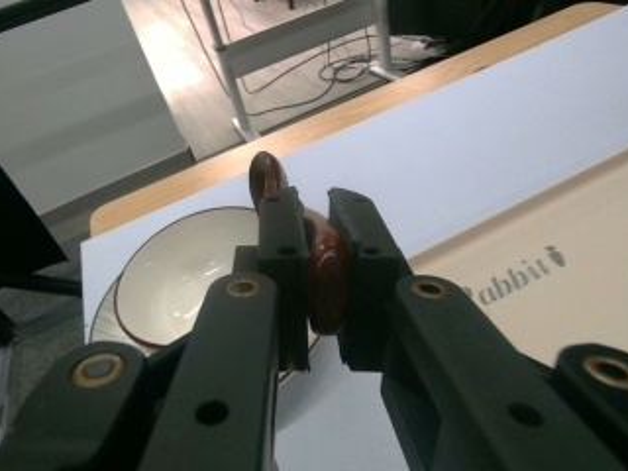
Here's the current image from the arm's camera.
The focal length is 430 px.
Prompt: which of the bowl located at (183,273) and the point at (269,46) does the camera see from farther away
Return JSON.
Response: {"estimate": "point at (269,46)"}

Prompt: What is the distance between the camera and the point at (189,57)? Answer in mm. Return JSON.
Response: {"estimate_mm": 3081}

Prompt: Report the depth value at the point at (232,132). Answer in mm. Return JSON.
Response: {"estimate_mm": 2056}

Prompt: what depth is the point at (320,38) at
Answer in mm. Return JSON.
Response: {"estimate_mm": 1976}

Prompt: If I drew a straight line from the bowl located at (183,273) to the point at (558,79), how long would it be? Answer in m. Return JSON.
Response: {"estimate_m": 0.464}

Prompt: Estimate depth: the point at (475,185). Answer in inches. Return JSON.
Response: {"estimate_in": 15.2}

